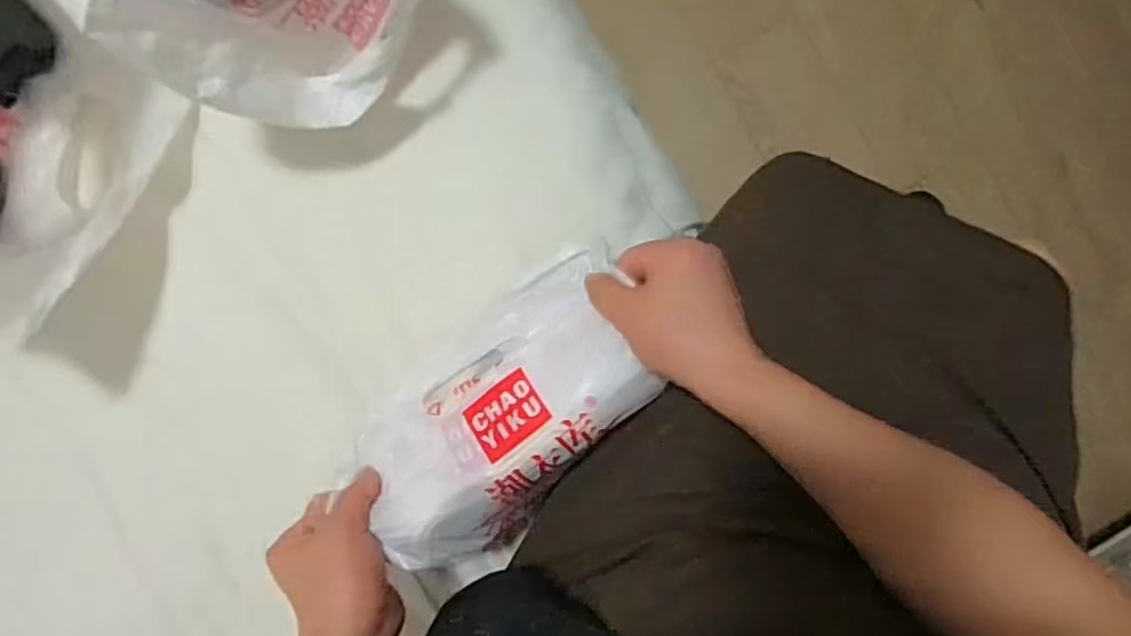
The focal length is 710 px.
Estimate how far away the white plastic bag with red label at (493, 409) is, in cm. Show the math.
Edge pixels: (370, 528), (617, 331)
Physical size: about 19.4 cm
Size in pixels = sqrt((617 - 370)^2 + (528 - 331)^2) = 316 px
Distance from the camera = focal length * physical size / size in pixels = 710 * 19.4 / 316 = 43.6 cm
